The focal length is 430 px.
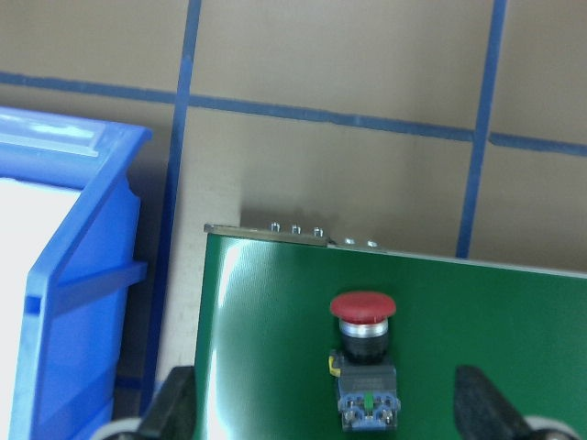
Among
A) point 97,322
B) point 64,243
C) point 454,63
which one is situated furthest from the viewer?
point 454,63

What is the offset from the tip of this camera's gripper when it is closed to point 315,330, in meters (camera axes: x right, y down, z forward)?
(0.001, 0.014, 0.120)

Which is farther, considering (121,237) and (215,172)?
(215,172)

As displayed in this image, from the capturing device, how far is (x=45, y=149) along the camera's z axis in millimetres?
337

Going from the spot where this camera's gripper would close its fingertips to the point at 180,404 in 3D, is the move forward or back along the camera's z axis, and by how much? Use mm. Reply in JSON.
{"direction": "back", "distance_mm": 35}

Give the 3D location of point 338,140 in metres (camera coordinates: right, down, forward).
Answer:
(0.038, -0.071, 0.374)

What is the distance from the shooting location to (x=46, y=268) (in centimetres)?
23.3

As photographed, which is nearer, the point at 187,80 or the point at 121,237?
the point at 121,237

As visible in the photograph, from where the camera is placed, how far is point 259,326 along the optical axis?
28.2 cm

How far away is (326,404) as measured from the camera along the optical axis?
0.28 metres

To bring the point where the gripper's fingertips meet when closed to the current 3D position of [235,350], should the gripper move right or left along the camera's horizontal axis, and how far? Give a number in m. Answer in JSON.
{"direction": "left", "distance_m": 0.053}

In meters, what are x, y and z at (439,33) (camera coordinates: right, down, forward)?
(0.123, -0.162, 0.364)

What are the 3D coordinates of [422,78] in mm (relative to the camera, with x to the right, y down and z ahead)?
(109, -124, 368)

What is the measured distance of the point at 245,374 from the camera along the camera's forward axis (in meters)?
0.28

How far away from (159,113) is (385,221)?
221mm

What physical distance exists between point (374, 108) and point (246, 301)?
203 millimetres

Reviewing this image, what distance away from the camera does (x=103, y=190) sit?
273mm

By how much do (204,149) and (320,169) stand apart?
10.4cm

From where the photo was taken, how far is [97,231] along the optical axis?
0.29 metres

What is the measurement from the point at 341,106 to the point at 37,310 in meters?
0.27

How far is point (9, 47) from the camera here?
0.37m

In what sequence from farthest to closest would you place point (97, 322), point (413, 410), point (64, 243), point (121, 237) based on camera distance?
1. point (121, 237)
2. point (97, 322)
3. point (413, 410)
4. point (64, 243)

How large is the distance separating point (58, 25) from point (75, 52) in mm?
28

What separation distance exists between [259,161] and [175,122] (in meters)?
0.08

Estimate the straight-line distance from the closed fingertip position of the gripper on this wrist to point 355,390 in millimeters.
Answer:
113

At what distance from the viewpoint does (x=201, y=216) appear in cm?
38.0

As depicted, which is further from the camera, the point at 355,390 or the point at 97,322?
the point at 97,322
